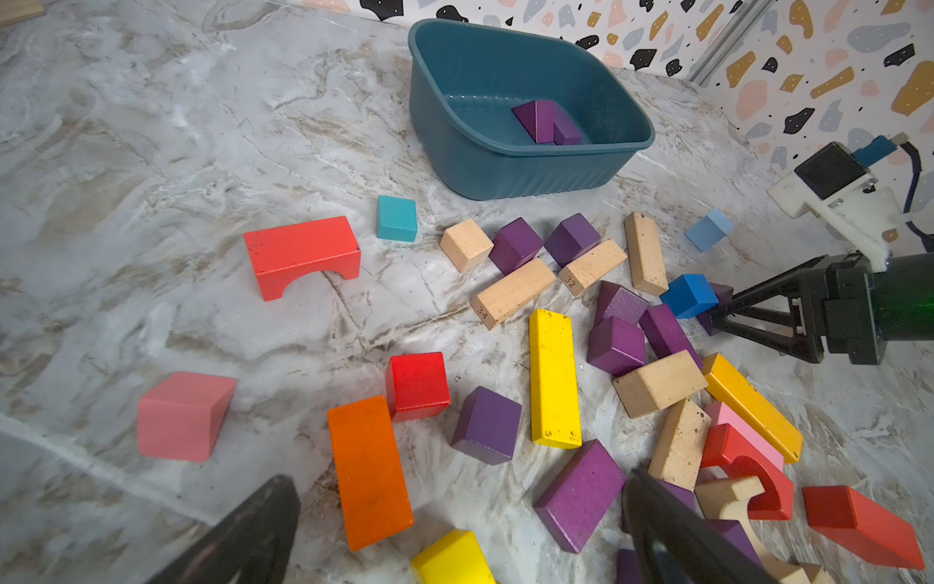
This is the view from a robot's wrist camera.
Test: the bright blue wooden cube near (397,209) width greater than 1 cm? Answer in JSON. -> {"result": true}
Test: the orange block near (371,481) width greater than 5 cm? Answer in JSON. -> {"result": false}
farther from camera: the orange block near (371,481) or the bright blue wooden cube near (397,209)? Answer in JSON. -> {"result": "bright blue wooden cube"}
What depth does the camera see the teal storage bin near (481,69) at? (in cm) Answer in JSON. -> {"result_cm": 35.1}
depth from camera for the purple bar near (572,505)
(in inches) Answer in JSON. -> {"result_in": 7.4}
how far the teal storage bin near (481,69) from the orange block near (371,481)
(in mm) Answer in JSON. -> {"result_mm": 373}
